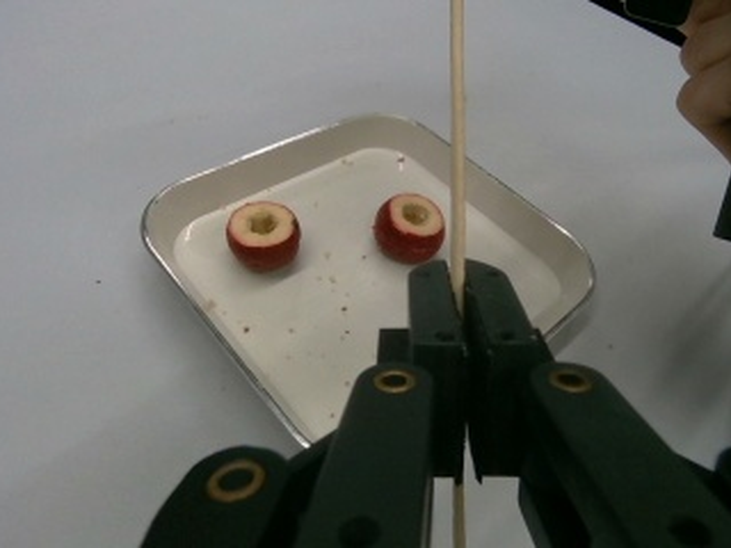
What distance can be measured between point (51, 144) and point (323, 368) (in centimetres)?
18.2

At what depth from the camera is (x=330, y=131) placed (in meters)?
0.253

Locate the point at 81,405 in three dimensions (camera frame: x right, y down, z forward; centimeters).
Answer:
(-9.4, 4.3, 17.1)

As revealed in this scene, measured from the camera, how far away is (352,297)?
205mm

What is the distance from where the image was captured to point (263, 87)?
0.304m

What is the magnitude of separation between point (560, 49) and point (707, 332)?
0.904 feet

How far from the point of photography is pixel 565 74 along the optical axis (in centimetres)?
36.5

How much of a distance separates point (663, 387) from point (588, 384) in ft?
0.549

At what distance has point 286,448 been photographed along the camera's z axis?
16.6 cm

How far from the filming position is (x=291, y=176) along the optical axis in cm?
24.8

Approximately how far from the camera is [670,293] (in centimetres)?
22.9

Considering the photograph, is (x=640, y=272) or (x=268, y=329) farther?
(x=640, y=272)

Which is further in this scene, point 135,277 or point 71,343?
point 135,277

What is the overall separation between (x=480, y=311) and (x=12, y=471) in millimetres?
157

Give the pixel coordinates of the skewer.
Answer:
(455,124)

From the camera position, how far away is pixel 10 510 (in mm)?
149

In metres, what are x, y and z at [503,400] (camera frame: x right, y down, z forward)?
(0.020, 0.018, 0.069)

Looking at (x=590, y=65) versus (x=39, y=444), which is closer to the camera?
(x=39, y=444)
